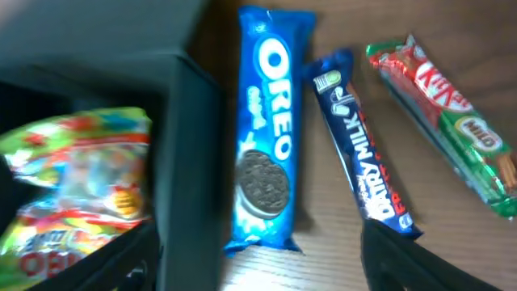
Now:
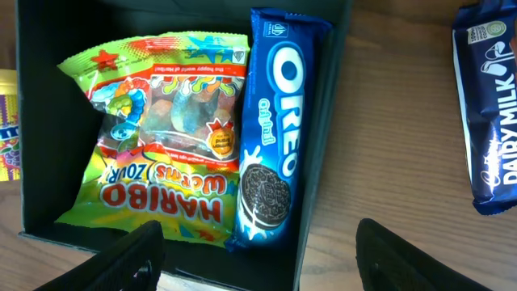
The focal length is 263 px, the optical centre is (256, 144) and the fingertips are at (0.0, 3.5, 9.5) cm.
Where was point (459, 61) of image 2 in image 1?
[320, 105]
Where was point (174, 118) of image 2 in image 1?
[89, 184]
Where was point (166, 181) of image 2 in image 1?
[82, 246]
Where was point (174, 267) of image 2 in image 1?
out of view
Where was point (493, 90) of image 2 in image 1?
[344, 128]
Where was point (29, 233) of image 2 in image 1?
out of view
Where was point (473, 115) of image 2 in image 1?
[342, 152]
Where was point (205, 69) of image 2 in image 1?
[112, 139]
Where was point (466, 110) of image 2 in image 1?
[338, 148]
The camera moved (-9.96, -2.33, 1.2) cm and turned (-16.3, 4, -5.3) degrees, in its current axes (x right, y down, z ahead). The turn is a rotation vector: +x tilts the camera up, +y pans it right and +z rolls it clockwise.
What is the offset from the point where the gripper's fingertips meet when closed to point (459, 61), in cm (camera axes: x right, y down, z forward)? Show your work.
Match in image 1: (320, 105)
Lens distortion: small
Corrected for the turn = (320, 105) rotated by (16.3, -4, 5.3) degrees = (312, 30)
Shift in x = 312 − 459 = -147 px
Pixels from centre = 312 − 256 = 56 px
Depth = (focal length × move right − pixels from centre × move ahead) / shift = (263 × (-9.96) − 56 × 1.2) / (-147) = (-2619.48 − 67.2) / (-147) = -2686.68 / (-147) = 18.3 cm
Right of the camera ≈ 14.3 cm
Down from the camera ≈ -5.9 cm
Offset = (right, down, depth) − fingertips = (14.3, -5.9, 18.3) − (0.0, 3.5, 9.5) = (14.3, -9.4, 8.8) cm
Would closing now pinch that exact spot? no
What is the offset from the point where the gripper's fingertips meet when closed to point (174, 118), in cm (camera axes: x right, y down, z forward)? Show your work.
Match in image 1: (89, 184)
Lens distortion: small
Corrected for the turn = (89, 184) rotated by (16.3, -4, 5.3) degrees = (61, 91)
Shift in x = 61 − 174 = -113 px
Pixels from centre = 61 − 256 = -195 px
Depth = (focal length × move right − pixels from centre × move ahead) / shift = (263 × (-9.96) − (-195) × 1.2) / (-113) = (-2619.48 − (-234)) / (-113) = -2385.48 / (-113) = 21.1 cm
Right of the camera = (x − centre x) × depth / focal length = (174 − 256) × 21.1 / 263 = -6.6 cm
Down from the camera = (y − centre y) × depth / focal length = (118 − 144) × 21.1 / 263 = -2.1 cm
Offset = (right, down, depth) − fingertips = (-6.6, -2.1, 21.1) − (0.0, 3.5, 9.5) = (-6.6, -5.6, 11.6) cm
Would closing now pinch that exact spot? no
